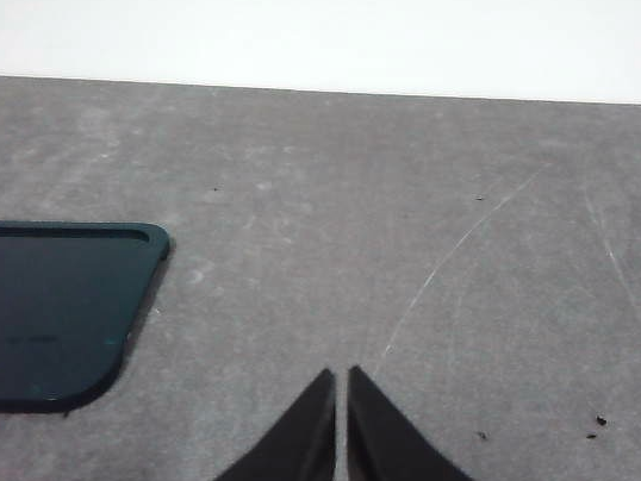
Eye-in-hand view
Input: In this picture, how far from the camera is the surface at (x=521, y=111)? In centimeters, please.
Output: 65.8 cm.
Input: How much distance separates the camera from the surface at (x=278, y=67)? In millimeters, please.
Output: 668 mm.
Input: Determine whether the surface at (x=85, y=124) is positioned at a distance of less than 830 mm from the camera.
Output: Yes.
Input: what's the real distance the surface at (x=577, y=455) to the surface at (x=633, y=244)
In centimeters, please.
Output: 22.1 cm.
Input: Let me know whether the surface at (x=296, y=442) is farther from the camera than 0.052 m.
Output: Yes.
